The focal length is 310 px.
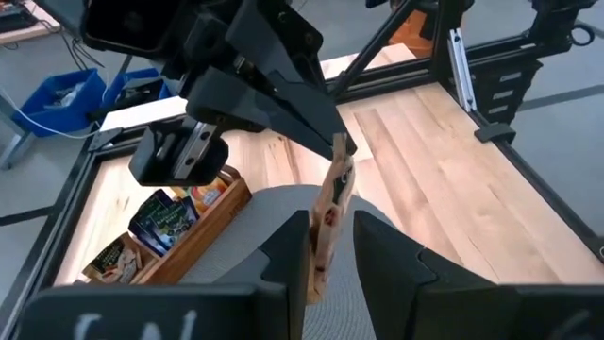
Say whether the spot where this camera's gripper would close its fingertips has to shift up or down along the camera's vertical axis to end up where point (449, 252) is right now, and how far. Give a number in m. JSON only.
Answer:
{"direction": "down", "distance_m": 0.084}

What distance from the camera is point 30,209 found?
182.3 cm

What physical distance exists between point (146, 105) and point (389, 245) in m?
0.805

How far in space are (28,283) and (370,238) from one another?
561 millimetres

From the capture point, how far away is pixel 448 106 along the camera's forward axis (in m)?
0.584

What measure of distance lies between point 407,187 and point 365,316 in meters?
0.205

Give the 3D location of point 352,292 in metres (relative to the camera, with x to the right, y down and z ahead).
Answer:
(0.060, 0.148, 0.378)

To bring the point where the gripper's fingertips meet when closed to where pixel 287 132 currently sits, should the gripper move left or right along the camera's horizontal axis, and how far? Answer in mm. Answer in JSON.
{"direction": "left", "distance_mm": 18}

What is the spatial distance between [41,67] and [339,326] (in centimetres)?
366.7

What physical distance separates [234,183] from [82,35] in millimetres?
348

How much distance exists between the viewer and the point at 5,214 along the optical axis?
1.822 m

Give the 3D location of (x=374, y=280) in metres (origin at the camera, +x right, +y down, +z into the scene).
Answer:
(0.019, 0.030, 0.085)

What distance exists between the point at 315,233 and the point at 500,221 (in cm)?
40.5

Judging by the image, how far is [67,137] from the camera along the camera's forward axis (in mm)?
2294

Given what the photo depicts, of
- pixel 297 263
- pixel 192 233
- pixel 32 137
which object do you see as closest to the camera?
pixel 297 263

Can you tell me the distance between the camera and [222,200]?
45.1cm

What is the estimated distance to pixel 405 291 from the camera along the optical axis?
0.065 metres

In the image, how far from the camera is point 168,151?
17.5 centimetres

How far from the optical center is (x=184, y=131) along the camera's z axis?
18.1 cm

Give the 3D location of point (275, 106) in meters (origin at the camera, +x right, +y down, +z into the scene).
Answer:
(-0.014, -0.032, 0.145)

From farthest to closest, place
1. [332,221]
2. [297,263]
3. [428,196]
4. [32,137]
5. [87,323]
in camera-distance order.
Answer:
1. [32,137]
2. [428,196]
3. [332,221]
4. [297,263]
5. [87,323]

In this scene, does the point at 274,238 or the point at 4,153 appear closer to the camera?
the point at 274,238

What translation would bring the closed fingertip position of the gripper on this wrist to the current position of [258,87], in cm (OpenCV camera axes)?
(-3.5, -6.6, 5.7)

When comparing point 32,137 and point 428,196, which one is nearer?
point 428,196

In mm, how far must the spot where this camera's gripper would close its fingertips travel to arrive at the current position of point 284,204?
379

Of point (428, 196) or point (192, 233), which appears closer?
point (192, 233)

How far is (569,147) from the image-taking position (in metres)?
1.558
